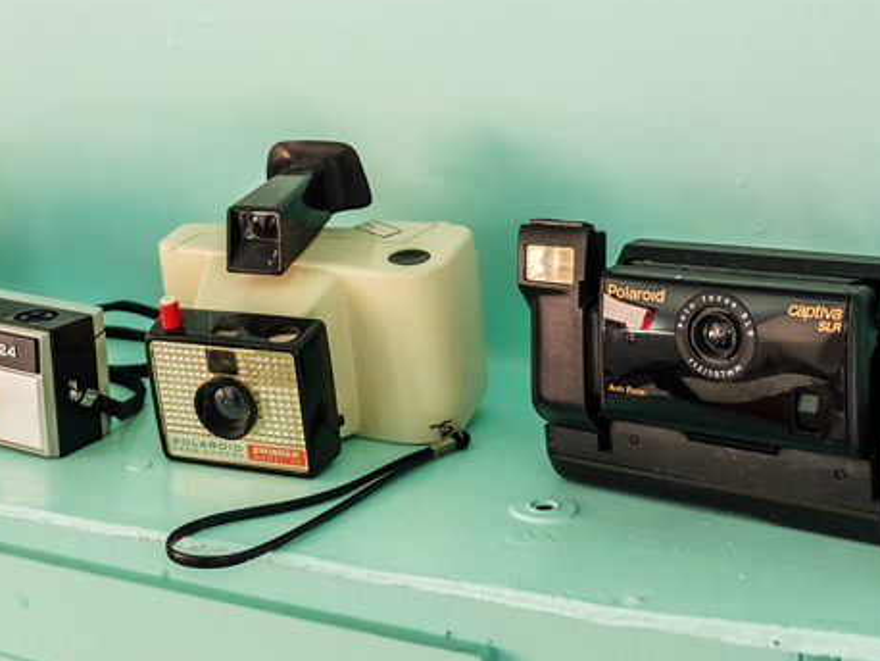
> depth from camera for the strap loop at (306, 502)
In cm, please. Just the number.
51.8
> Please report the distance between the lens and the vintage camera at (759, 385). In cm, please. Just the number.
47.7
